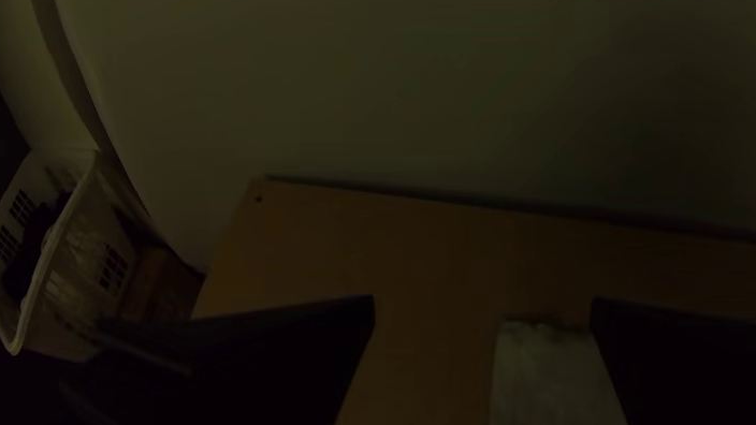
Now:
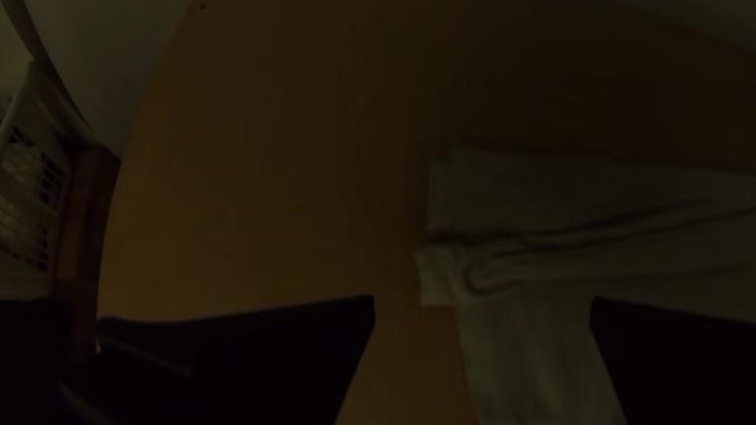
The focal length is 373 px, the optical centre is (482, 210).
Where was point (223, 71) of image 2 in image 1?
[276, 302]
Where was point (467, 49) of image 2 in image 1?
[535, 325]
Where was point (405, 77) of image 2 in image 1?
[463, 361]
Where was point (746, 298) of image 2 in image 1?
out of view
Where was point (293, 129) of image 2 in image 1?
[344, 402]
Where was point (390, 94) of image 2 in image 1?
[445, 382]
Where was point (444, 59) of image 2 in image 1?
[507, 338]
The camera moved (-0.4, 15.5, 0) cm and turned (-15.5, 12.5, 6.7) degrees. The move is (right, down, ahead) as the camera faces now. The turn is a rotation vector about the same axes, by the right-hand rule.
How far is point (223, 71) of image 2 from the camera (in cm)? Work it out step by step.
Match in image 1: (276, 302)
Lens distortion: too large to triangulate
Depth by eye ≈ 25.3 cm
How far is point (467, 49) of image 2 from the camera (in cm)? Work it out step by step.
Match in image 1: (535, 325)
Lens distortion: too large to triangulate
Depth by eye ≈ 31.3 cm
